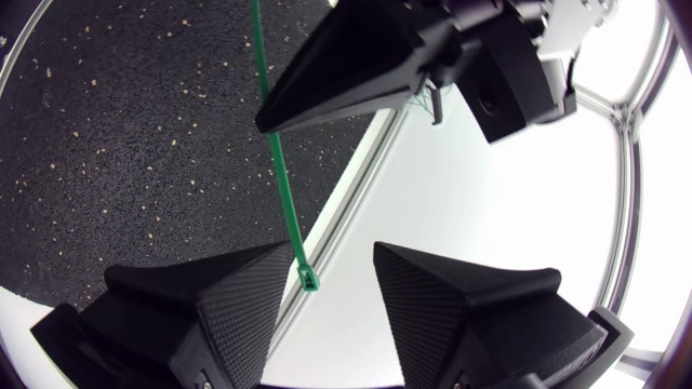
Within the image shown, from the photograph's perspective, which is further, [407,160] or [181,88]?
[407,160]

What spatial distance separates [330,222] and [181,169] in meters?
0.412

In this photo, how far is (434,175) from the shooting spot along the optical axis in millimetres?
598

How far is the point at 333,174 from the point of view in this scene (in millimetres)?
522

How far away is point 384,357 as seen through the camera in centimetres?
47.2

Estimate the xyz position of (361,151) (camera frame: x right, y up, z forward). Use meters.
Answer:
(0.064, 0.076, 0.609)

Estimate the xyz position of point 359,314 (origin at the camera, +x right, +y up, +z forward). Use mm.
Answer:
(58, -325, 539)

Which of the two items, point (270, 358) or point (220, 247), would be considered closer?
point (220, 247)

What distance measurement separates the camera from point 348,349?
0.512 m

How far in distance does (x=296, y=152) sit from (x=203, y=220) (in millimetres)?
189

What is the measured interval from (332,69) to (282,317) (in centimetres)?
63.2

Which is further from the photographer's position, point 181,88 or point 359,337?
point 359,337

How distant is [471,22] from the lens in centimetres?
8.0

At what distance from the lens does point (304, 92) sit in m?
0.106

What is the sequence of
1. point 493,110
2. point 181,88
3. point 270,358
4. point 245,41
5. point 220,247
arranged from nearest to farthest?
1. point 493,110
2. point 181,88
3. point 245,41
4. point 220,247
5. point 270,358

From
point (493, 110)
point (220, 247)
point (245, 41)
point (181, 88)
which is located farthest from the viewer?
point (220, 247)

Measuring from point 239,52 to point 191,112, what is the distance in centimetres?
9.5

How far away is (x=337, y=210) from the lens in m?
0.615

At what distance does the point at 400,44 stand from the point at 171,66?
243 millimetres

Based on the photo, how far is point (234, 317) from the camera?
6.6cm

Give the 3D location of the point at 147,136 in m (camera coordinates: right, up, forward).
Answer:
(-0.203, 0.049, 0.205)

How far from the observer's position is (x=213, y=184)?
0.300 metres

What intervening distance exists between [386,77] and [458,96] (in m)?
0.694
